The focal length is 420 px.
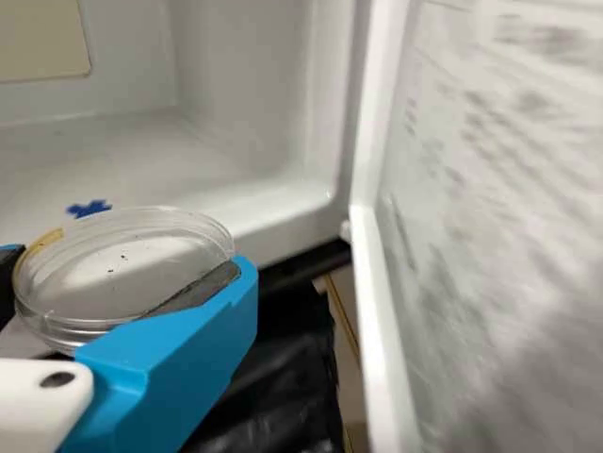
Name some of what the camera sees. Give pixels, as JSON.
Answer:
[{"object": "petri dish", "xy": [122, 278]}]

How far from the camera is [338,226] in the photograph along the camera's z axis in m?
0.274

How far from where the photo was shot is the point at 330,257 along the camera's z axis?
0.904ft

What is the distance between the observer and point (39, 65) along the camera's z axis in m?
0.357

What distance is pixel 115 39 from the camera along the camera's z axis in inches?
14.57

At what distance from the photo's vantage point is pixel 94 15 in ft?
1.164

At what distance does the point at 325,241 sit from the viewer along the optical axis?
0.275m
